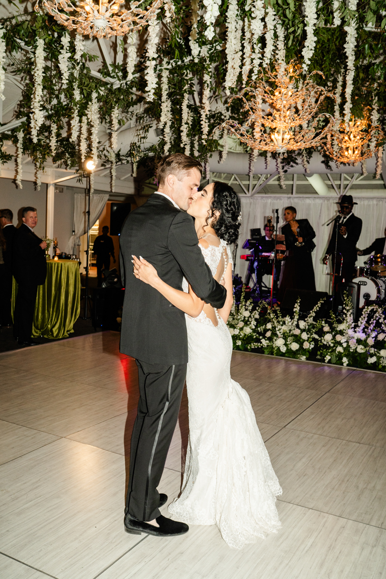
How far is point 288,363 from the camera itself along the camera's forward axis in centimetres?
495

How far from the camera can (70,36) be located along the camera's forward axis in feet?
15.7

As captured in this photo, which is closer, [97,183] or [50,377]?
[50,377]

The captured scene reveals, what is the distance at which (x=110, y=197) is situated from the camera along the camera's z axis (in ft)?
49.8

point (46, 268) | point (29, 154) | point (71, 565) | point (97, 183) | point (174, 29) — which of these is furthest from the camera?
point (97, 183)

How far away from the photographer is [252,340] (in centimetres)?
550

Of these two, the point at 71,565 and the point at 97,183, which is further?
the point at 97,183

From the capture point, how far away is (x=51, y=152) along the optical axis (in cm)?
780

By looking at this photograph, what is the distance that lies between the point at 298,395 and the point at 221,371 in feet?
6.63

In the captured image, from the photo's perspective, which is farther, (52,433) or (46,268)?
(46,268)

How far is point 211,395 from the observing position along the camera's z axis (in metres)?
2.04

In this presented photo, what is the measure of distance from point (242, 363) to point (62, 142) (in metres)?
5.73

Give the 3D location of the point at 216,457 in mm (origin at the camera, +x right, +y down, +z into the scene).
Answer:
(103, 738, 2018)

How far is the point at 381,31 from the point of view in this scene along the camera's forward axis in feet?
12.5

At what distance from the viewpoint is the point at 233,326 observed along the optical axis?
5.56 metres

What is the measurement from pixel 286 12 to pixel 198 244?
2474 millimetres

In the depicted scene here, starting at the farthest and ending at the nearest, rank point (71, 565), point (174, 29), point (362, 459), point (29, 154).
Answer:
point (29, 154)
point (174, 29)
point (362, 459)
point (71, 565)

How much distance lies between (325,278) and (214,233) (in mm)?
10646

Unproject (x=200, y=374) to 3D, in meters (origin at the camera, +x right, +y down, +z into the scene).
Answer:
(0.04, 0.38, 2.04)

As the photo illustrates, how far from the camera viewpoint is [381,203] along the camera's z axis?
37.6 feet

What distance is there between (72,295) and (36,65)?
9.90 feet

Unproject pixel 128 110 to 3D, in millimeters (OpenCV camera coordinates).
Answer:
(-1082, -3010, 7715)

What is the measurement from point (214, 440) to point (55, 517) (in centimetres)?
80
